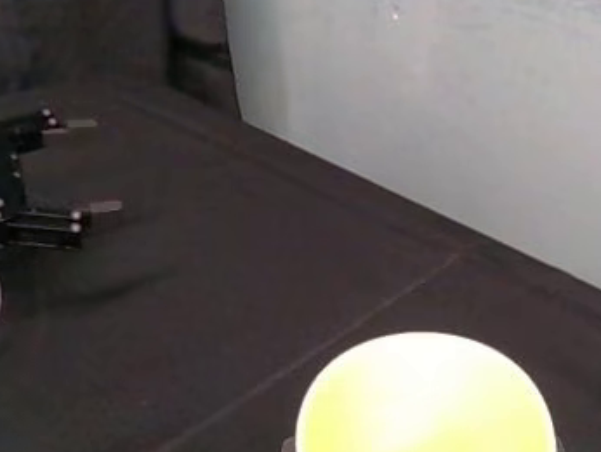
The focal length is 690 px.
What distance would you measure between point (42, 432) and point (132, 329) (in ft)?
0.31

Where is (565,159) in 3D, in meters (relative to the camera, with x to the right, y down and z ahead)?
(0.309, -0.079, 0.773)

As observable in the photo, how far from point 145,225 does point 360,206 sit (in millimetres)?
184

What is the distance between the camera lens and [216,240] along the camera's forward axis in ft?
1.85

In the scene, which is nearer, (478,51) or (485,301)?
(485,301)

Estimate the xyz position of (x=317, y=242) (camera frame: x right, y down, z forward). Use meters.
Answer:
(0.014, 0.014, 0.561)

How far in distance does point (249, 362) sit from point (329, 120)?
0.71 metres

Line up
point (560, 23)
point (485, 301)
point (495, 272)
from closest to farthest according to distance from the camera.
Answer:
point (485, 301) → point (495, 272) → point (560, 23)

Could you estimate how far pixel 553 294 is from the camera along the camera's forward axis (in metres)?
0.49

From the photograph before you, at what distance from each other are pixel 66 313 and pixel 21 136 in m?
0.12

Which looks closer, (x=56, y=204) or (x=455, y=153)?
(x=56, y=204)

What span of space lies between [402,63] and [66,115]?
0.43m

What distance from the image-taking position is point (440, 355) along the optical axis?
0.17 m

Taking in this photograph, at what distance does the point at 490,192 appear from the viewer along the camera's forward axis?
87.9 cm

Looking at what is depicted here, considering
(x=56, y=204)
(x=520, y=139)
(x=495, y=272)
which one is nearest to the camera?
(x=495, y=272)

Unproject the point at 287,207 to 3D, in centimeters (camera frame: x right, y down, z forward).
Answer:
(-1.0, -1.6, 61.1)

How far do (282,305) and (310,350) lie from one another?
0.05 metres

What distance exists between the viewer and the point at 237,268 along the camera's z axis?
0.53 meters

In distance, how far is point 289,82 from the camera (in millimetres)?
1144

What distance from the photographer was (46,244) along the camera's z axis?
16.62 inches

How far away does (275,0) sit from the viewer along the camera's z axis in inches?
43.39

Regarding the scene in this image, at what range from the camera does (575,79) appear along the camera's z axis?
2.401 ft

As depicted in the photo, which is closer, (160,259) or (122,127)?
(160,259)
